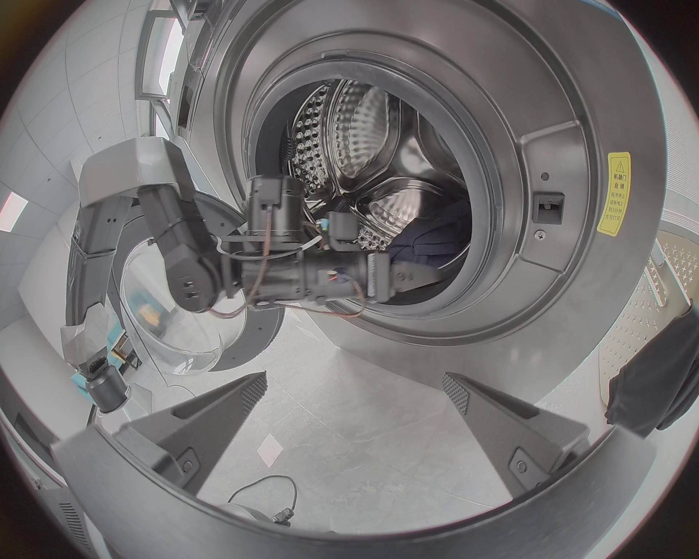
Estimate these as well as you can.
(1) Depth order question: does the spot at pixel (433,369) come after the spot at pixel (278,144) going away from the camera? (yes/no)
Solution: yes
(2) dist the spot at pixel (245,322) to the spot at pixel (433,369)? (in millimeters) Use a full sentence.
Solution: In the real scene, the spot at pixel (245,322) and the spot at pixel (433,369) are separated by 408 mm, point to point.
(3) what's the real distance the spot at pixel (519,212) to the spot at pixel (278,144)
(in millimeters) Use a full sentence.
Solution: The direct distance between the spot at pixel (519,212) and the spot at pixel (278,144) works out to 285 mm.
